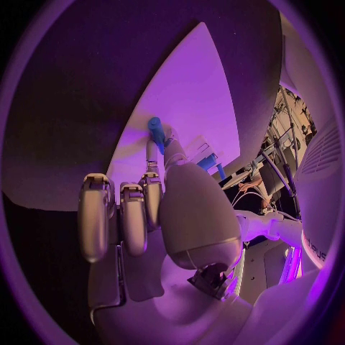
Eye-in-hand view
Can you see whether the small blue peg at (154,124) or the spot at (246,110) is farther from the camera?
1. the small blue peg at (154,124) 2. the spot at (246,110)
2
At what distance from the camera does the spot at (124,134) appear?
1. 21.2 cm 2. 10.3 cm
2
Is the spot at (161,100) less than 4 cm from the camera?
1. Yes 2. No
2
does the spot at (239,124) exceed 30 cm in distance from the camera
1. No 2. Yes
1
Estimate the camera's range to the spot at (130,114).
1. 75.6 cm 2. 18.2 cm 3. 9.0 cm 4. 37.1 cm
3
Please identify which of the spot at (243,126) and the spot at (211,112) is nearest the camera.
1. the spot at (243,126) 2. the spot at (211,112)
2
